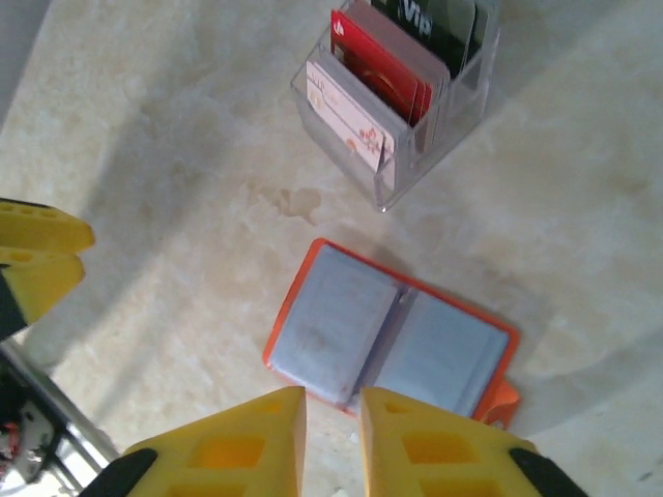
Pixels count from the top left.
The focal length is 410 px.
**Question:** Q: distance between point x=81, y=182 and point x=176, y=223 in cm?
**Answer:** 17.0

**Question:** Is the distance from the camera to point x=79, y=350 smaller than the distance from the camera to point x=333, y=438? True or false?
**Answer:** False

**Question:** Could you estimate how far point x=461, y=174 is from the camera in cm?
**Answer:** 27.2

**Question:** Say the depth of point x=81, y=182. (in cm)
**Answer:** 46.3

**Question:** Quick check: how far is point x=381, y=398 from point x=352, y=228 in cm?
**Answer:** 22.4

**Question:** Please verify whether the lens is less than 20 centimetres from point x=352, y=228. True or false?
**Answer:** False

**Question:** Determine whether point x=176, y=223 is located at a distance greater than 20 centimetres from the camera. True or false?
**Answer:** True

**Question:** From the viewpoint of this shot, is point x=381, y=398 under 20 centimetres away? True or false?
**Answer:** True

